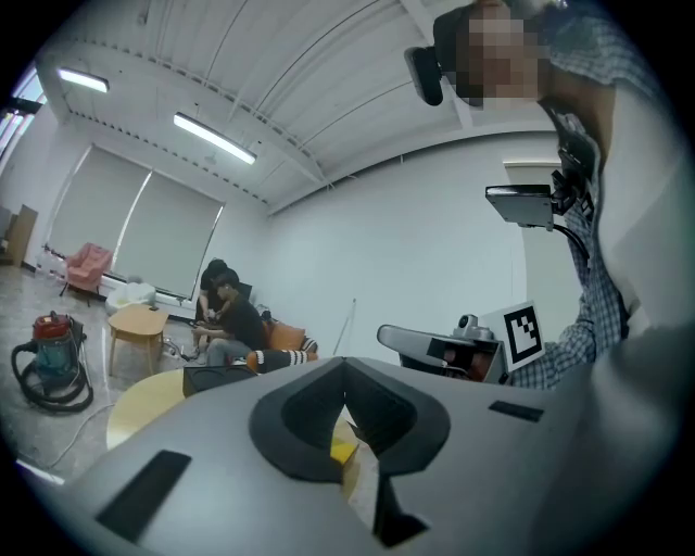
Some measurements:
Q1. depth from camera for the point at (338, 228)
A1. about 191.1 centimetres

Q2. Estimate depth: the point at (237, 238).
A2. about 302.0 centimetres

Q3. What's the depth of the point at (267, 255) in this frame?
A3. about 300.8 centimetres

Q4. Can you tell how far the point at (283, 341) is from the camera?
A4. about 153.2 centimetres

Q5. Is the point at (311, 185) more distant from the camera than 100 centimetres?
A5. yes

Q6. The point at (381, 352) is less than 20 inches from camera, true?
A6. no

